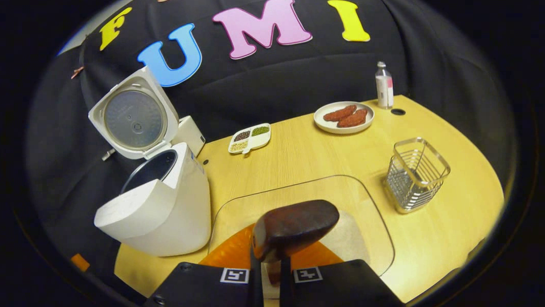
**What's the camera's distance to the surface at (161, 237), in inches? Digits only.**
7.4

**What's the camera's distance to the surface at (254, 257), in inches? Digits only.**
3.2

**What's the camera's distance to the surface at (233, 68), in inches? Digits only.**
23.2

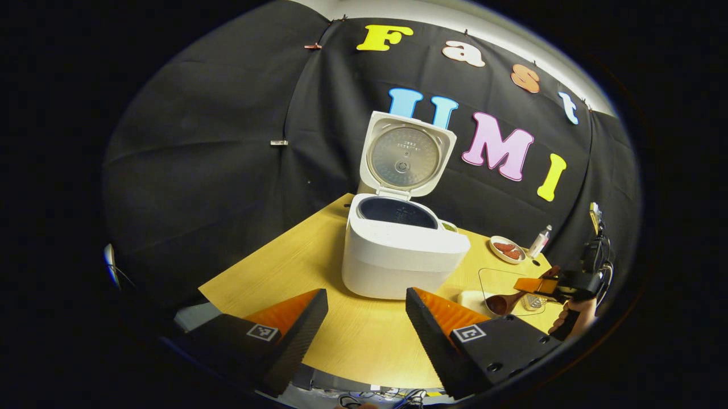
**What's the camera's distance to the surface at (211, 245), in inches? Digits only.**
23.6

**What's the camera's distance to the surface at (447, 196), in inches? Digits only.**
31.8

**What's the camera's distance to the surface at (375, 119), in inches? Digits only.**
16.0

